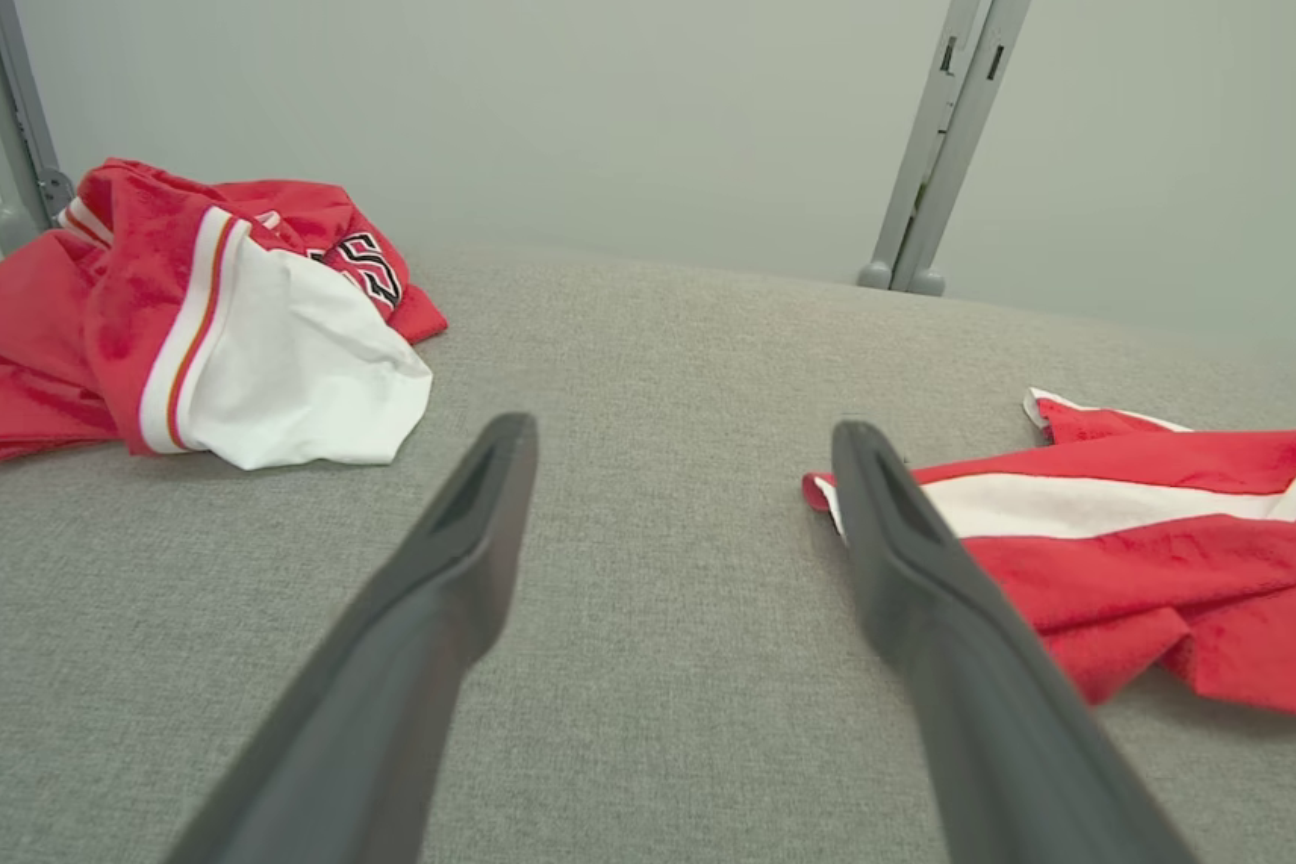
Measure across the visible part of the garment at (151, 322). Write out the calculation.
Real span ≈ 11.9 cm
Edge pixels: (143, 165), (159, 453)
Span in pixels = √((159 − 143)² + (453 − 165)²) = 288 px
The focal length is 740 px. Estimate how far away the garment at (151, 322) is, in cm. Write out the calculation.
Distance = focal length × real span ÷ span in pixels = 740 × 11.9 ÷ 288 = 30.6 cm
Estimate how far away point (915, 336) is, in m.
0.473
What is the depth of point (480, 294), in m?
0.449
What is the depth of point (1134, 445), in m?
0.340
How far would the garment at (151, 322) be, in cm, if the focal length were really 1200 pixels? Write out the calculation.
Distance = focal length × real span ÷ span in pixels = 1200 × 11.9 ÷ 288 = 49.6 cm
